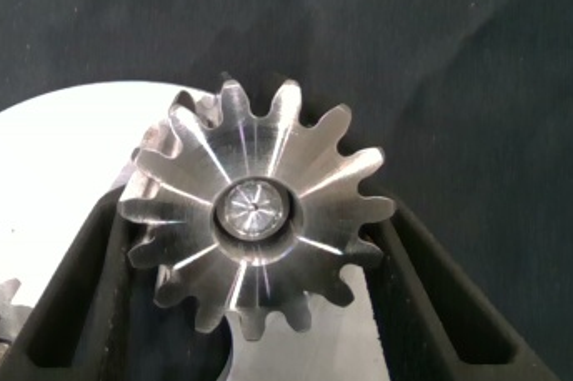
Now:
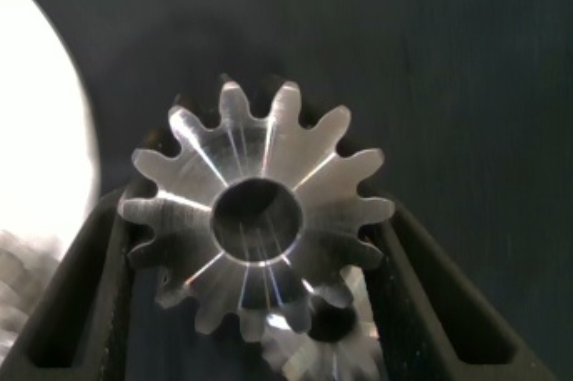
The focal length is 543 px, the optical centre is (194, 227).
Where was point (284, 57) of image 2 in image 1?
out of view
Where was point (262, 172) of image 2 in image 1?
moved
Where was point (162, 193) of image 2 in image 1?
moved
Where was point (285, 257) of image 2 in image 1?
moved
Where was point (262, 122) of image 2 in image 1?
moved
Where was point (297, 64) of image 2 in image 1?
out of view
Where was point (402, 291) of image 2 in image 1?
on the gripper
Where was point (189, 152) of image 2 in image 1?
moved
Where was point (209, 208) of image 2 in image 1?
moved
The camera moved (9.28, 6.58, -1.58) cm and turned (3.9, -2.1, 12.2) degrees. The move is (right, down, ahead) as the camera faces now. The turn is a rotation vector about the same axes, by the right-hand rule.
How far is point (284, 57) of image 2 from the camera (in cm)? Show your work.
Same point in image 1: out of view, so can't triangulate
Depth by eye ≈ 15.7 cm
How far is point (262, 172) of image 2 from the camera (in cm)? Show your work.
Same point in image 1: it moved, so can't triangulate
Depth by eye ≈ 9.6 cm
